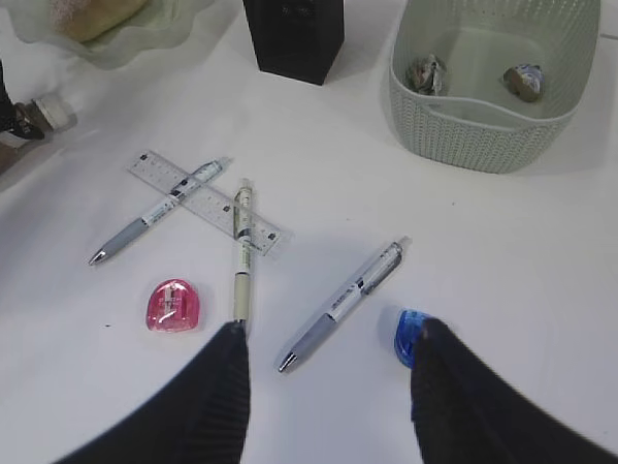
How far is the pen at [390, 257] from me, looking through this camera?
Options: 41.5 centimetres | 67.8 centimetres
41.5 centimetres
The pen at [390, 257]: left or right of the hand?
Options: left | right
right
